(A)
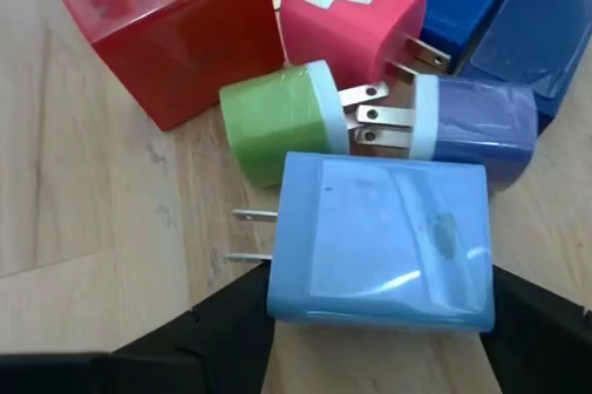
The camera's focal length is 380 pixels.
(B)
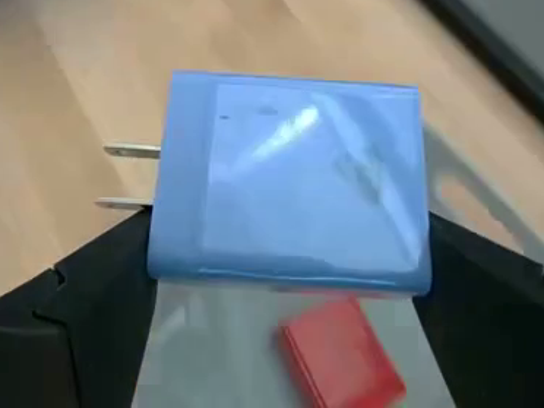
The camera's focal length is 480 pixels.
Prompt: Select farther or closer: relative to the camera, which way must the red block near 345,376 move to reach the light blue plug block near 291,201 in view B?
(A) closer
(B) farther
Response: A

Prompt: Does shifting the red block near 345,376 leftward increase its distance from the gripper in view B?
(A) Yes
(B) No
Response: B

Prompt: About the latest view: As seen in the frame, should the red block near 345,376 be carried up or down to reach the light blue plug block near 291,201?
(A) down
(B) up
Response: B

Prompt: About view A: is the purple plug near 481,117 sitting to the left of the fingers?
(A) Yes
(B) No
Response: B

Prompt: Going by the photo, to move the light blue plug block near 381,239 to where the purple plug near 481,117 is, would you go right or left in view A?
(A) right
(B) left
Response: A

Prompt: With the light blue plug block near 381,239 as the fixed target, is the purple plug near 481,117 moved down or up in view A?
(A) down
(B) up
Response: A

